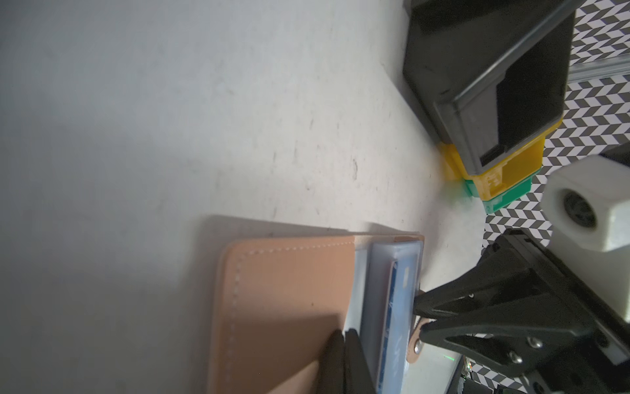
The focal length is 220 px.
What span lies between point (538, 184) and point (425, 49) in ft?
2.576

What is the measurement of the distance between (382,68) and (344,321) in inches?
4.37

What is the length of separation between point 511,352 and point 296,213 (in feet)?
0.587

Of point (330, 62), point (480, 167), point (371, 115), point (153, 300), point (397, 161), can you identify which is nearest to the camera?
point (153, 300)

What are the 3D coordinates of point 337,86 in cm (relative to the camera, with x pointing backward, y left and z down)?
(-8.0, -0.2, -4.2)

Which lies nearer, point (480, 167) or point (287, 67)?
point (287, 67)

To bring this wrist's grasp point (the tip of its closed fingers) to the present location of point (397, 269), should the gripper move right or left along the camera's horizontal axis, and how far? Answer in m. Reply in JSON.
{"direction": "right", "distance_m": 0.033}

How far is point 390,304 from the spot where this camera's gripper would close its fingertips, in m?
0.035

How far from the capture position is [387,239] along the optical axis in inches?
4.96

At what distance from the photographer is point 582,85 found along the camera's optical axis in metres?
0.624

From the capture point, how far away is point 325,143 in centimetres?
7.9

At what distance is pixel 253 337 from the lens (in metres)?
0.061

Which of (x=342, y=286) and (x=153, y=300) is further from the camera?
(x=342, y=286)

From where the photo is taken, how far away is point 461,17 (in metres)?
0.107

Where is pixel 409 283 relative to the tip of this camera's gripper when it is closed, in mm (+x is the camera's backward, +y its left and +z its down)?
(-37, -46, -10)

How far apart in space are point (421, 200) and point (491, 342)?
0.107 meters

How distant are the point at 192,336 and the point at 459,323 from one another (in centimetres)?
14.8

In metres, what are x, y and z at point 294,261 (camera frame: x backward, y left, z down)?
(-0.070, 0.012, 0.015)

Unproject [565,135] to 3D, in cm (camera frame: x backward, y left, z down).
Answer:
(-63.5, -67.2, -20.9)

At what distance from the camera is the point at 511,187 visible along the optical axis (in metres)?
0.274

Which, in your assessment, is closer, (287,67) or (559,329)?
(287,67)

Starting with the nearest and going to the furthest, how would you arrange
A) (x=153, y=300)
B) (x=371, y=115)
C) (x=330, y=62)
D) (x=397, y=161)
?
(x=153, y=300), (x=330, y=62), (x=371, y=115), (x=397, y=161)

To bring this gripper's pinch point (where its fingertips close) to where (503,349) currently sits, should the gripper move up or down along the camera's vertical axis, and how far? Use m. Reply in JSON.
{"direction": "down", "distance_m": 0.041}

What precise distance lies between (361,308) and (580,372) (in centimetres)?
14.5

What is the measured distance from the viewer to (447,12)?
11.1cm

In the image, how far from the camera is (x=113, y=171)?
0.039m

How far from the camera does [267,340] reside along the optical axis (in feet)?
0.213
